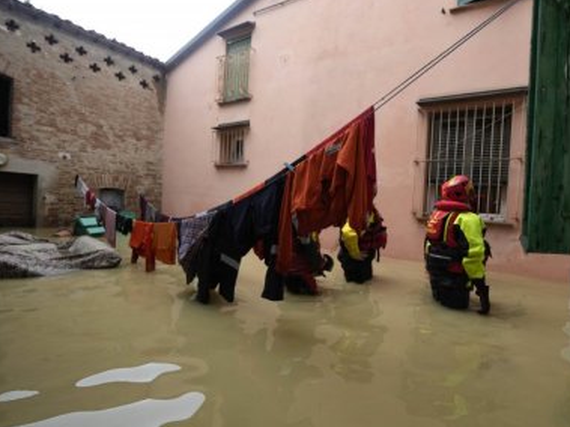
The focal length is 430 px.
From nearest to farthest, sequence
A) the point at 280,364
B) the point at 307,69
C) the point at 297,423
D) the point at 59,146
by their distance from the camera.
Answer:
the point at 297,423
the point at 280,364
the point at 307,69
the point at 59,146

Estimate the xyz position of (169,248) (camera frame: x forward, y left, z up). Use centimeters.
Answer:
(511, 128, -40)

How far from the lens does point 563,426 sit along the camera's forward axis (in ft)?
6.18

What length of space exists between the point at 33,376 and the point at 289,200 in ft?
6.31

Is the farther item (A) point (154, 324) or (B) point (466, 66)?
(B) point (466, 66)

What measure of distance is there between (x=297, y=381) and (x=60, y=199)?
10584mm

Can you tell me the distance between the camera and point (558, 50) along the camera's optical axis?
223 centimetres

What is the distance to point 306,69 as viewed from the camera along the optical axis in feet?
29.7

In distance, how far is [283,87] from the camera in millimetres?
9595

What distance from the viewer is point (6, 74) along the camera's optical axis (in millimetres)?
10366

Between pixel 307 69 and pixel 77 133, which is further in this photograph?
pixel 77 133

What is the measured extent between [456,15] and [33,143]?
31.7 feet

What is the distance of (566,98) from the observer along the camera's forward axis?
2205 mm

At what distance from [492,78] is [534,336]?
4.30m

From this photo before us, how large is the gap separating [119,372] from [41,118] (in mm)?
10107

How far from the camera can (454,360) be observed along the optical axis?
9.02 ft

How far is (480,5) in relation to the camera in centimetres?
627

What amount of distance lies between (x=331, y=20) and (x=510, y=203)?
17.0 ft

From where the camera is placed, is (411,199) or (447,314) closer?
(447,314)

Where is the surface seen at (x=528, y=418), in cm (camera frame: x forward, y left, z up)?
(197, -119, -100)

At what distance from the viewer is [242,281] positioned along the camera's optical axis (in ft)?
17.4

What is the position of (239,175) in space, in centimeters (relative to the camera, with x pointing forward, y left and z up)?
(1063, 104, 93)

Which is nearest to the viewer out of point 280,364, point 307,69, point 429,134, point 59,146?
point 280,364
